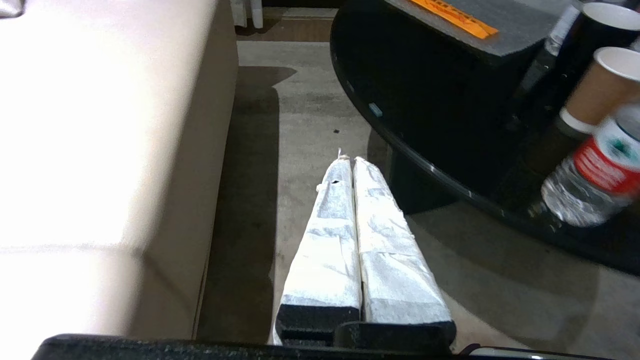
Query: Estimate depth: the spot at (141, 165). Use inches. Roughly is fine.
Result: About 16 inches.
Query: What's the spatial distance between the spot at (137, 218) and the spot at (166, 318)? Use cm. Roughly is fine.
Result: About 13 centimetres.
